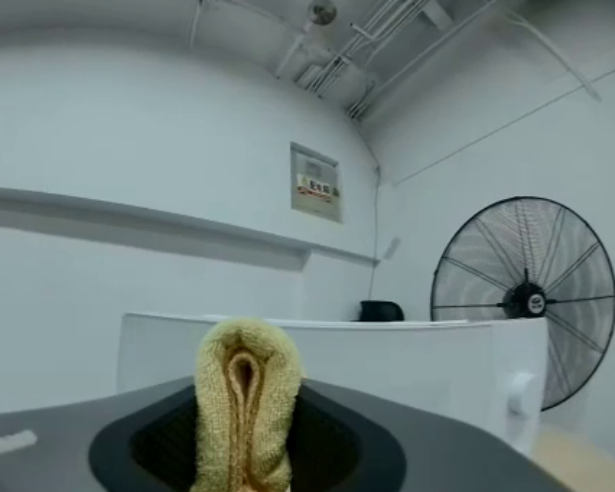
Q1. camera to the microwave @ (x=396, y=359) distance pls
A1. The microwave @ (x=396, y=359) sits about 0.158m away.

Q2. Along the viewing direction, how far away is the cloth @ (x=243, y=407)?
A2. Close to 0.067m.

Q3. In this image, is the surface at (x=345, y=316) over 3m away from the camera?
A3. No.

